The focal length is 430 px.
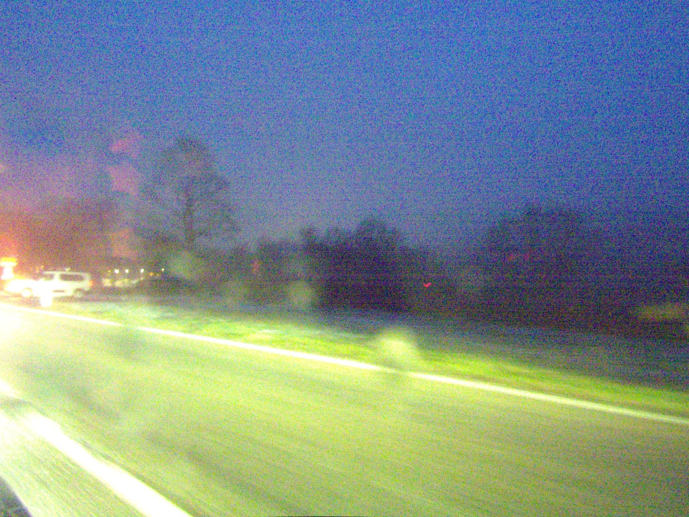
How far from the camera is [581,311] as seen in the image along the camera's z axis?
632 inches

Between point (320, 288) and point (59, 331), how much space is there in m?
22.3

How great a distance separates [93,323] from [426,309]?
14501mm

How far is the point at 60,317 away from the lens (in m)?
12.6

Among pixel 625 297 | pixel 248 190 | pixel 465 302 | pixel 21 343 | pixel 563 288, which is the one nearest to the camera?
pixel 248 190

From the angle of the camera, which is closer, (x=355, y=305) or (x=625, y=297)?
(x=625, y=297)

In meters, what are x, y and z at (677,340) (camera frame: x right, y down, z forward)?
(9.94, 2.38, 13.39)

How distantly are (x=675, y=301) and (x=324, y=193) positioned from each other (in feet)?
52.4

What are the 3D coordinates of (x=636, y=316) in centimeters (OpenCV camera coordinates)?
(948, 183, 1450)

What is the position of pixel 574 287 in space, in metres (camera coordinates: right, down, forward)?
(8.44, 1.04, 16.29)

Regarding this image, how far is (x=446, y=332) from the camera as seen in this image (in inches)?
510

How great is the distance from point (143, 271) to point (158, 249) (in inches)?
124

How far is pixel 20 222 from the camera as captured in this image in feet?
136

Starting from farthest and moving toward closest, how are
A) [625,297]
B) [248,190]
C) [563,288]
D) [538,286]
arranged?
[538,286]
[563,288]
[625,297]
[248,190]

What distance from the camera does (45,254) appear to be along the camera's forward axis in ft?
138

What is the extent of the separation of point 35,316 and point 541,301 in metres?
18.0

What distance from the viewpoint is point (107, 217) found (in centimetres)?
3999

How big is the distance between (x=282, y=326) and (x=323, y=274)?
78.4 ft

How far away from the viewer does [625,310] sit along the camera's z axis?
15.1 m

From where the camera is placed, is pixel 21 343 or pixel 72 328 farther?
pixel 72 328

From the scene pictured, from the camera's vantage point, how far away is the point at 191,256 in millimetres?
47104

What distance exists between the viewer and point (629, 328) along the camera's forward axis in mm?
14798

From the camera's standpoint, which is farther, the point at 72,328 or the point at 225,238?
the point at 225,238
